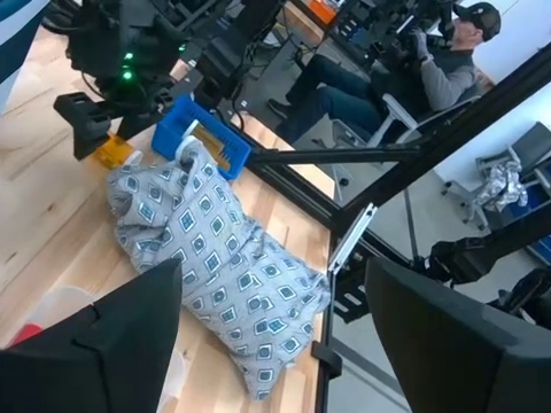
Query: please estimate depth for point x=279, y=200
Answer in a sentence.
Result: I'd say 0.747 metres.
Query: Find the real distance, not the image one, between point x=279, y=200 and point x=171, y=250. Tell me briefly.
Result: About 0.374 metres.
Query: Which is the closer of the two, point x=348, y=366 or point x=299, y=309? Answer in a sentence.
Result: Pretty sure it's point x=299, y=309.
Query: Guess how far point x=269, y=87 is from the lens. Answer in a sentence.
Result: It's roughly 3.078 metres from the lens.
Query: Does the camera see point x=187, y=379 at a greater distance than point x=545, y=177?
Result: no
